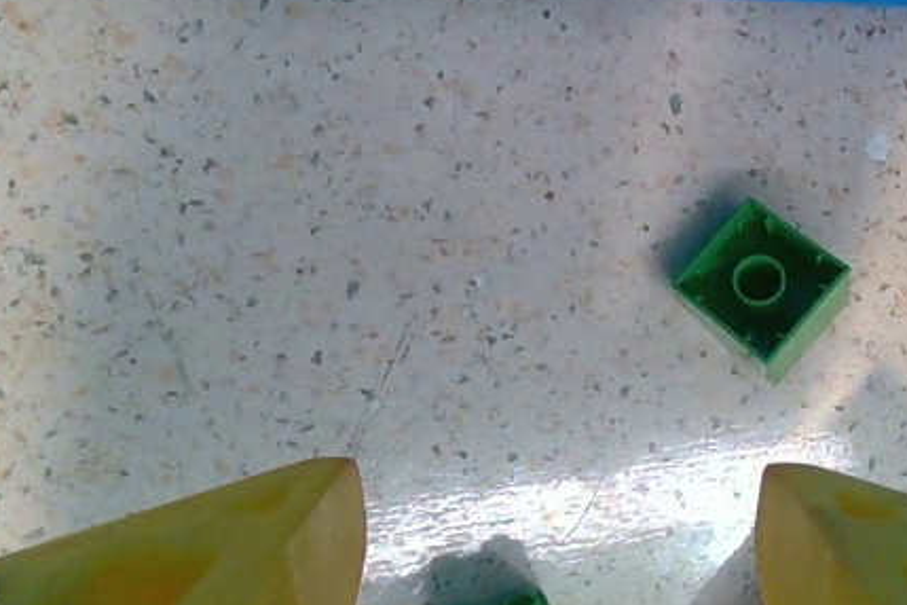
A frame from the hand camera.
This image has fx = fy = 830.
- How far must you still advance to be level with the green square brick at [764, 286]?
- Approximately 11.0 centimetres
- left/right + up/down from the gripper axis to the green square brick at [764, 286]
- 5.2 centimetres to the right / 4.1 centimetres down
